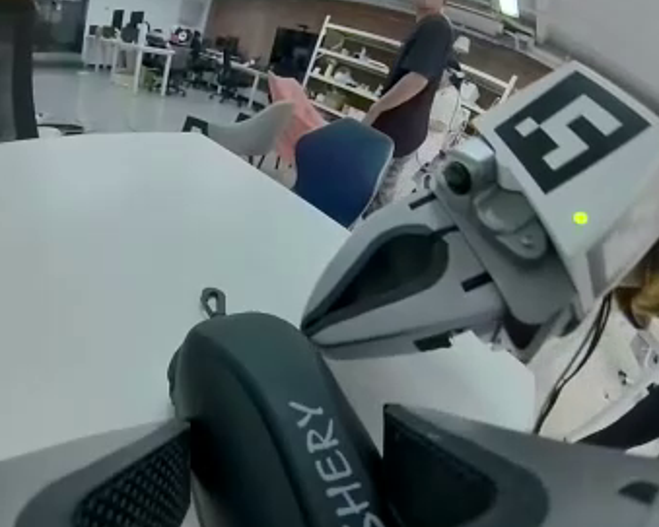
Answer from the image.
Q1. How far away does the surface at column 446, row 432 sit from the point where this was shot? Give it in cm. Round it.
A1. Roughly 9 centimetres from the viewpoint.

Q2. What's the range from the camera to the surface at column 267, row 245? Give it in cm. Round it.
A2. Close to 28 centimetres.

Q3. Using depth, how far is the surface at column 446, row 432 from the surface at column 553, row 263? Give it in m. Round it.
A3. About 0.08 metres.

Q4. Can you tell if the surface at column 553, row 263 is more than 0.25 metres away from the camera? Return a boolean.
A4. False

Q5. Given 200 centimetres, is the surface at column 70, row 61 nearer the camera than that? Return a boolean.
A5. False

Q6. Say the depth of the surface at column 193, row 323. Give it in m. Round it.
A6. About 0.17 metres from the camera.

